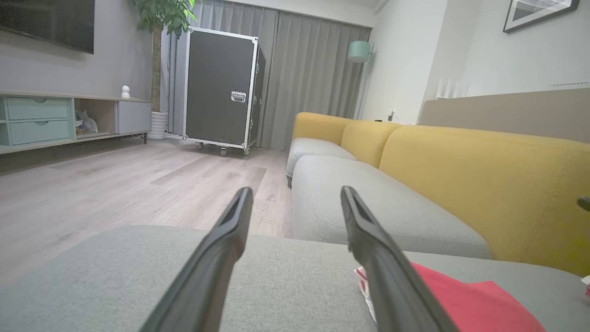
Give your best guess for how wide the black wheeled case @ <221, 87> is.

0.73 m

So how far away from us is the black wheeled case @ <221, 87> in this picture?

2.39 m

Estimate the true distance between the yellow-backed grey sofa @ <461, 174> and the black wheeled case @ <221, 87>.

2.29 m

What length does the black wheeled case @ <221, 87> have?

1.17 m

